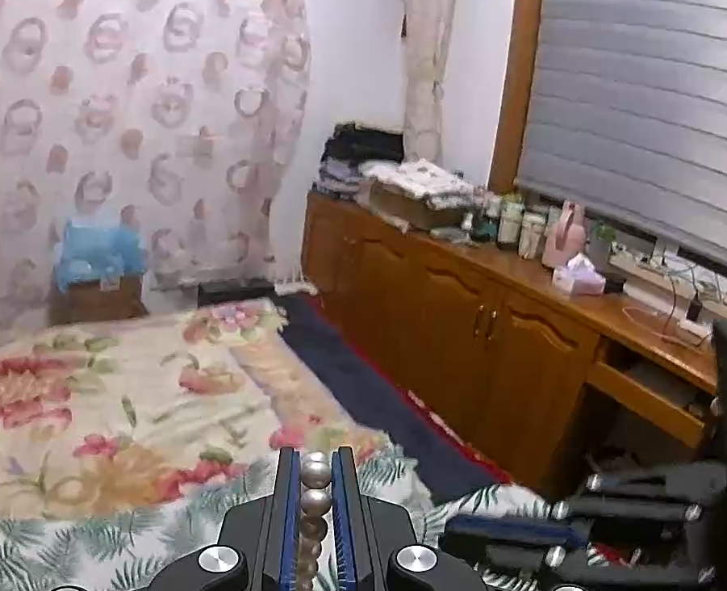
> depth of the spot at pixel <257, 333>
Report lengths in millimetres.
Approximately 1375 mm.
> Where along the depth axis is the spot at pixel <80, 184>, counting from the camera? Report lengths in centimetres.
It's 171.2 cm away.
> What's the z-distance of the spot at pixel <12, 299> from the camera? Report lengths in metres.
Its depth is about 1.650 m.
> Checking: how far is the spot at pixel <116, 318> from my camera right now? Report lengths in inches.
It's about 66.5 in away.
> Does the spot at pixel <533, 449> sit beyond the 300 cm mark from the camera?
No
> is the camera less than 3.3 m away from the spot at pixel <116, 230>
Yes
